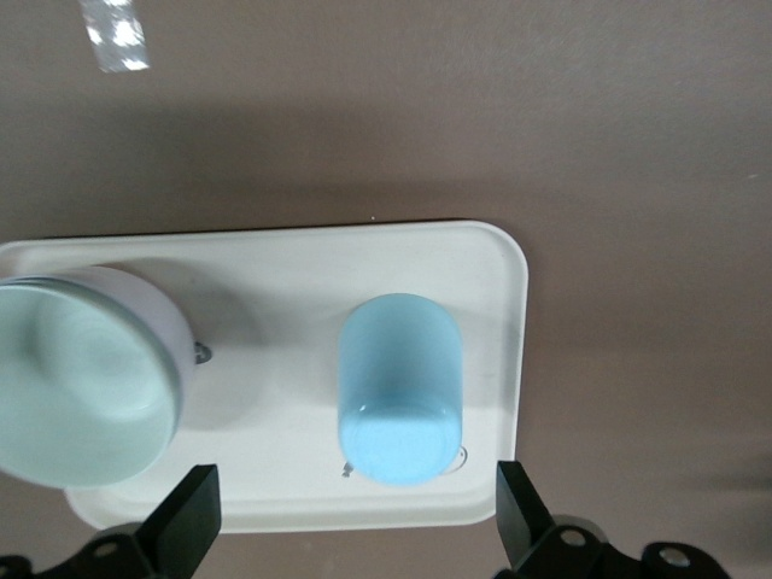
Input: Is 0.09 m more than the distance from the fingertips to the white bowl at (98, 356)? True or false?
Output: false
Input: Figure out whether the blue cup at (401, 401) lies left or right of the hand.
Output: right
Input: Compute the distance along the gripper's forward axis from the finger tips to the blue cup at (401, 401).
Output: about 3.9 cm
